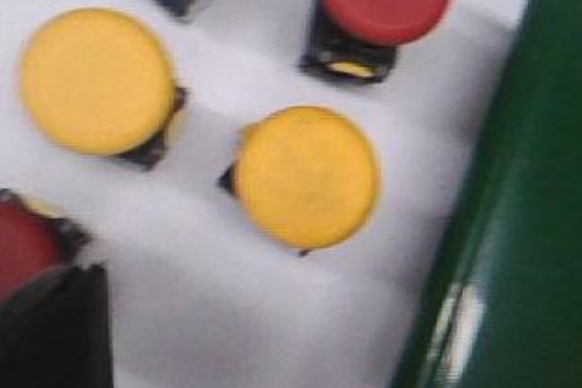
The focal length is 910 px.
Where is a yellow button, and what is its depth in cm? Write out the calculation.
Position in the image: (308, 174)
Opposite edges: (273, 114), (340, 239)
Span in pixels = sqrt((340 - 273)^2 + (239 - 114)^2) = 142 px
Actual span: about 3.7 cm
Depth = focal length * actual span / span in pixels = 910 * 3.7 / 142 = 23.7 cm
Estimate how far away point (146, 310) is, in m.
0.296
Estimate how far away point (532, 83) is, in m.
0.262
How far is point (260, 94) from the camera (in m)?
0.311
